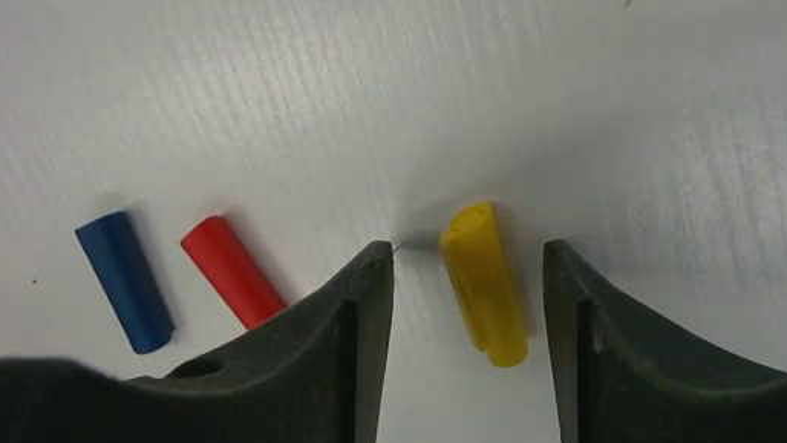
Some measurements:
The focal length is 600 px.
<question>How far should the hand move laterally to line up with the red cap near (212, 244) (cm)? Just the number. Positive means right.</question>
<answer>-6.7</answer>
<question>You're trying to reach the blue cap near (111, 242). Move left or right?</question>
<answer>left</answer>
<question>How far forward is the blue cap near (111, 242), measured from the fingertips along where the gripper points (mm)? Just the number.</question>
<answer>9</answer>
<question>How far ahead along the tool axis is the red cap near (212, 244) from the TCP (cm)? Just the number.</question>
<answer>0.5</answer>
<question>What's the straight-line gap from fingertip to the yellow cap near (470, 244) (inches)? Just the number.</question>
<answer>0.2</answer>
